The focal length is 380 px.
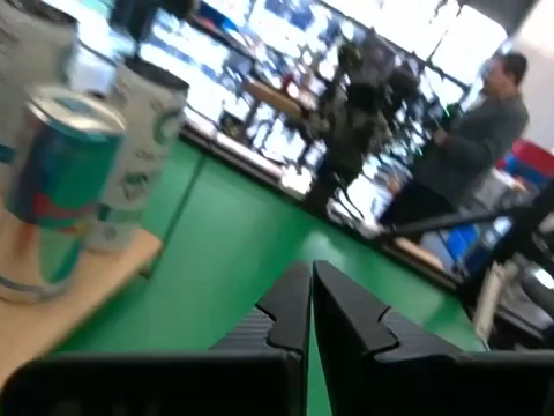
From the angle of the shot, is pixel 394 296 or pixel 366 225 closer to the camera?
pixel 394 296

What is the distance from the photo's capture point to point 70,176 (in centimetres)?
21.2

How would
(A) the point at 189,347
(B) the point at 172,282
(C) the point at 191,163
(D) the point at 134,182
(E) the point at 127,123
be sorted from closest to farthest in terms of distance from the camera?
1. (E) the point at 127,123
2. (D) the point at 134,182
3. (A) the point at 189,347
4. (B) the point at 172,282
5. (C) the point at 191,163

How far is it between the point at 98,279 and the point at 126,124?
0.405 ft

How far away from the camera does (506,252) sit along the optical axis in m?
0.719

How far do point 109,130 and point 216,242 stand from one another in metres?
0.308

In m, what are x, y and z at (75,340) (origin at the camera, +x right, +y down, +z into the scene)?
(-0.157, 0.103, 0.289)

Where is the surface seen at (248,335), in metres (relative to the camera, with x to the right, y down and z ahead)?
(-0.005, 0.022, 0.063)

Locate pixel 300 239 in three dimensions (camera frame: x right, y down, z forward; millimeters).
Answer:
(41, 55, 652)

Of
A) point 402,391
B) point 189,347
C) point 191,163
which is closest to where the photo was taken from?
point 402,391

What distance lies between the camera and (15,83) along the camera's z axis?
282mm

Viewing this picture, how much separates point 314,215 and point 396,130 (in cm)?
27.2

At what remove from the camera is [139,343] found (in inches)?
12.38

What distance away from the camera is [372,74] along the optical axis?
0.599 m

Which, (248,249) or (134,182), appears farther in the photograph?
(248,249)

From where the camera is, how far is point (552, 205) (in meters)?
0.687

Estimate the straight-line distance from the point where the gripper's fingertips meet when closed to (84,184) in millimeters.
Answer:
169

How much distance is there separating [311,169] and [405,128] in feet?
0.770

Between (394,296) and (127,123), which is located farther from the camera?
(394,296)

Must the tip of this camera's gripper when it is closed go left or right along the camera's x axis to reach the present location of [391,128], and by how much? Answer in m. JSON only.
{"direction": "right", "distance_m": 0.167}

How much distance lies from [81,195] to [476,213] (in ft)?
2.474

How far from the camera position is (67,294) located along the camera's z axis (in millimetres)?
265

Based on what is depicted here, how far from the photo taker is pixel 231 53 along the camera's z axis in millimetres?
3366

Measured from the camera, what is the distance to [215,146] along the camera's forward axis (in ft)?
2.644

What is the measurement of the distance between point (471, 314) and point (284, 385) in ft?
2.705

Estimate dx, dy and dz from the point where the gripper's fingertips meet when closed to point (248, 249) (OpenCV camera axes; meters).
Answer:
(-0.050, 0.039, 0.427)

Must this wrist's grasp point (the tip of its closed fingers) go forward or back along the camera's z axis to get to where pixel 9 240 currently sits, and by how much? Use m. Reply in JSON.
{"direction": "forward", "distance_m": 0.115}
